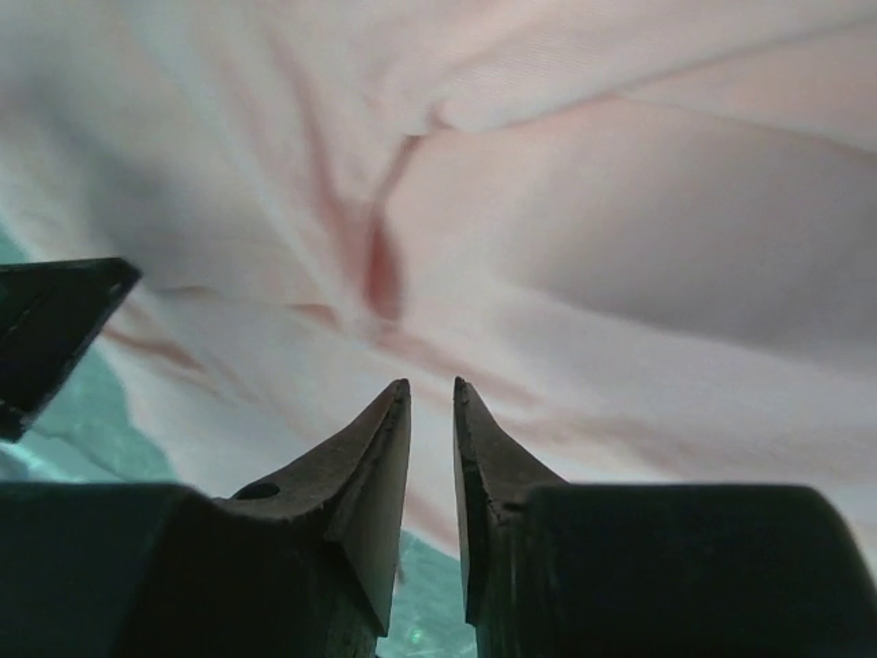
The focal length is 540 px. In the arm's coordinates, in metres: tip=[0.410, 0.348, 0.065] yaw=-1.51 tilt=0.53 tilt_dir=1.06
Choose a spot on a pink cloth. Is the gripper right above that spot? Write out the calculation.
Pink cloth: pixel (598, 211)
Spot straight below the gripper: (496, 309)
Gap right in the image ≈ 0.030 m
Gap up in the image ≈ 0.040 m
Image right, in the arm's axes = (cos(yaw), sin(yaw)) = (cos(-1.51), sin(-1.51)) = (0.061, -0.998)
Image up, in the arm's axes = (-sin(yaw), cos(yaw)) = (0.998, 0.061)
Move = gap right * image right + gap up * image up = 0.030 * (0.061, -0.998) + 0.040 * (0.998, 0.061) = (0.042, -0.027) m
Target = tip + move = (0.410, 0.348) + (0.042, -0.027) = (0.452, 0.321) m
Distance to move = sqrt(0.042^2 + (-0.027)^2) = 0.050 m
Lined up (within 0.02 m)? 0.050 >= 0.02, so no
